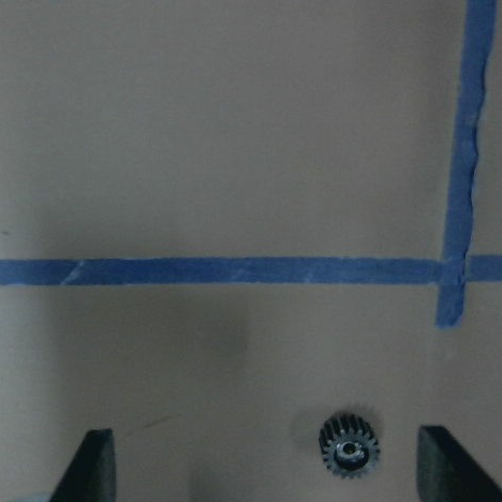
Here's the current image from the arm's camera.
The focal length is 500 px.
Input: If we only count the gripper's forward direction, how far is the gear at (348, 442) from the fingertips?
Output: 2.9 cm
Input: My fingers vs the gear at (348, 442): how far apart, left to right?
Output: 3.5 cm to the right
